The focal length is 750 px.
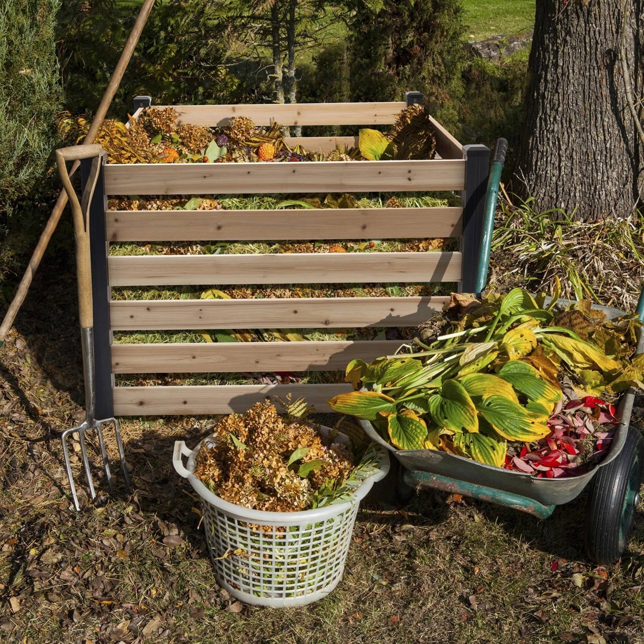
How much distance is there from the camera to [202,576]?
2.69 m

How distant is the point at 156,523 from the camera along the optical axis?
2908 millimetres

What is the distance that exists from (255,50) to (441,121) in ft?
4.72

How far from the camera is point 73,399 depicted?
381 cm

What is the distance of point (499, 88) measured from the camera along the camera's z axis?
6.52m

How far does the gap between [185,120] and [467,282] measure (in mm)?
1893

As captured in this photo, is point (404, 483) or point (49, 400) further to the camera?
point (49, 400)

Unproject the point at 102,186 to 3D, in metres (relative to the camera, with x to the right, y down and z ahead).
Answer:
(-0.95, -0.58, 3.24)

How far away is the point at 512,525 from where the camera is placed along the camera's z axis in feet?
9.89

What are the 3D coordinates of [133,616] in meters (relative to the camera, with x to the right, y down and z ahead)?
(-0.64, 0.99, 2.53)

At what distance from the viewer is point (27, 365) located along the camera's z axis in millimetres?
4031

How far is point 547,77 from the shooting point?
425 cm

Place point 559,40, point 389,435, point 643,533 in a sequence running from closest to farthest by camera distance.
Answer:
1. point 389,435
2. point 643,533
3. point 559,40

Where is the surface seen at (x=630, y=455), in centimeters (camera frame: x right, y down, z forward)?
(107, 46, 261)

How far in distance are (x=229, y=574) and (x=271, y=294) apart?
1.34 m

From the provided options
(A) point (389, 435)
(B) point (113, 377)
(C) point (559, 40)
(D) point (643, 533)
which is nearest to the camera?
(A) point (389, 435)

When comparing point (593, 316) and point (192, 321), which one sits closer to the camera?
point (593, 316)

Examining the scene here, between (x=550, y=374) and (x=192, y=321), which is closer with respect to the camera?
(x=550, y=374)

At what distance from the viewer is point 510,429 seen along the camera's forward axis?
2.36 metres

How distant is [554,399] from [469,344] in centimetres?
37

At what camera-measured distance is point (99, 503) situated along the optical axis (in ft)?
10.1

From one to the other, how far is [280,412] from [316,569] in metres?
1.12

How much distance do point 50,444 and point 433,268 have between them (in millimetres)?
1956
